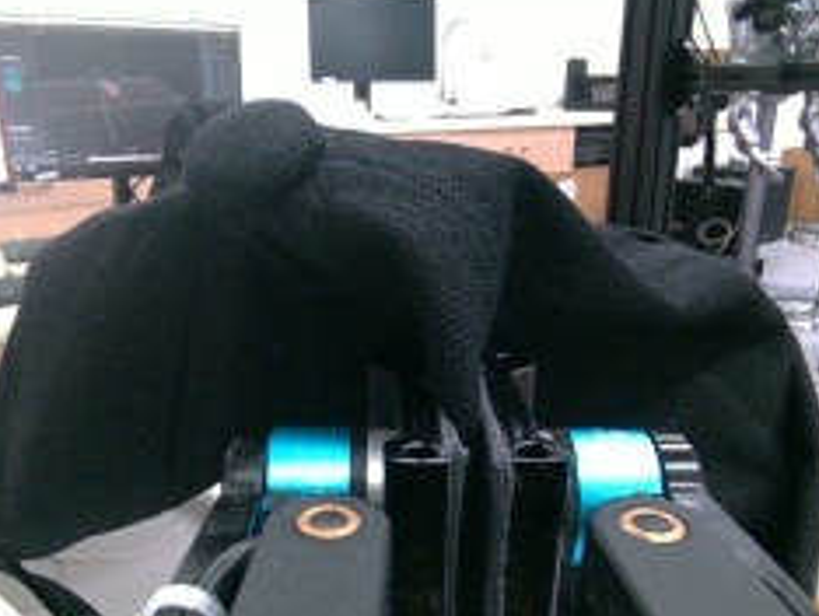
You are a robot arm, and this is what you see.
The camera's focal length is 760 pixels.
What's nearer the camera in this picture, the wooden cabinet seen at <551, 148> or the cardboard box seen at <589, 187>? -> the cardboard box
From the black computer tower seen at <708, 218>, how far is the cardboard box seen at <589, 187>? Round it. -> approximately 96 centimeters
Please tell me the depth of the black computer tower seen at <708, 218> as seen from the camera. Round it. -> approximately 351 centimeters
